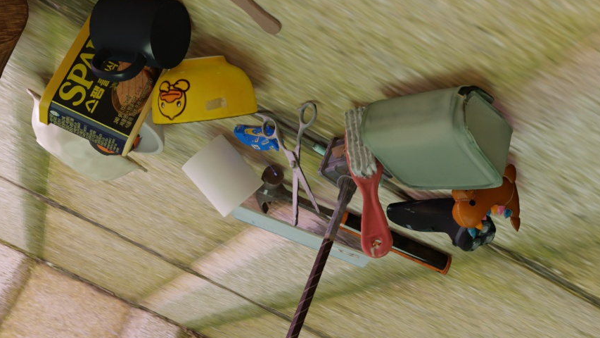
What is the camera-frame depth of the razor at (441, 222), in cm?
81.8
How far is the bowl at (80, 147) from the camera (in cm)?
99.3
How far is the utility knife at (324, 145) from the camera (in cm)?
82.3
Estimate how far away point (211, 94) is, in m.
0.684
